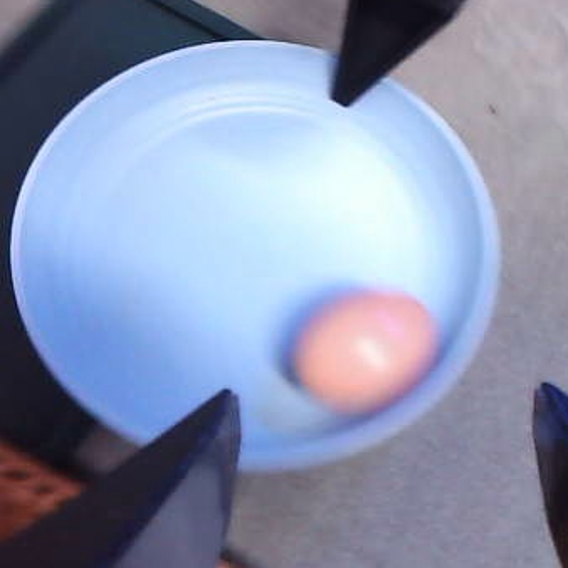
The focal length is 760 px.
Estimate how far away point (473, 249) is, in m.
0.354
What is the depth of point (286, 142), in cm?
37.0
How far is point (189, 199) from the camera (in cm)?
35.3
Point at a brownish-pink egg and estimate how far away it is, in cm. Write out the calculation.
Location: (367, 345)
Endpoints: (306, 388), (425, 309)
Span in pixels = √((425 - 306)² + (388 - 309)²) = 143 px
Actual span ≈ 6.0 cm
Distance = focal length × actual span / span in pixels = 760 × 6.0 / 143 = 31.9 cm
